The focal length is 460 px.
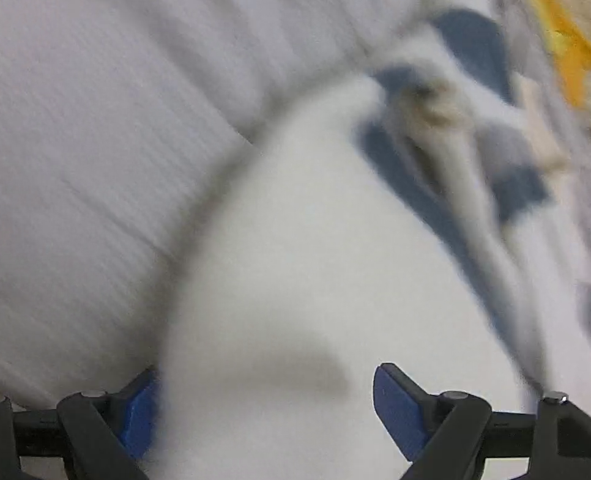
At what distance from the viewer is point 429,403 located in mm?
105

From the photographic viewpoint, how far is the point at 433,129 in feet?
0.875

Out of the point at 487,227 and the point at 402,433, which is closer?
the point at 402,433

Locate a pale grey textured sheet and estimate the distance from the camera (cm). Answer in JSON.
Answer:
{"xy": [0, 126], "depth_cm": 12.6}

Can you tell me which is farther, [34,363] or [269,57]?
[269,57]

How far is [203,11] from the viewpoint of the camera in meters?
0.202

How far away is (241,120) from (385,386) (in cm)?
13.6

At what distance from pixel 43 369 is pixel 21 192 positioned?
2.29 inches

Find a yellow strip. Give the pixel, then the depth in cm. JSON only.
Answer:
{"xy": [549, 7], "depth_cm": 76.0}

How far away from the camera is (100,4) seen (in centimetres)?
16.0

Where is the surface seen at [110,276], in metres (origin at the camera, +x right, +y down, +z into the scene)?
(-0.064, 0.012, 0.150)

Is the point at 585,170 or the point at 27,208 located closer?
the point at 27,208

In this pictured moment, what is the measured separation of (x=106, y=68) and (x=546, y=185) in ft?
1.173

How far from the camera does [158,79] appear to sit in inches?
6.93

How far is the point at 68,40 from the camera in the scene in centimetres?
14.8

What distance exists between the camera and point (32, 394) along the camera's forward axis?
12.4 centimetres

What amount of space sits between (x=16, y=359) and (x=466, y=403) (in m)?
0.131

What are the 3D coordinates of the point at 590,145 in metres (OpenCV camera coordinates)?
(0.550, -0.183, 0.717)

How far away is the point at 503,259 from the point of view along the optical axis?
0.294 meters
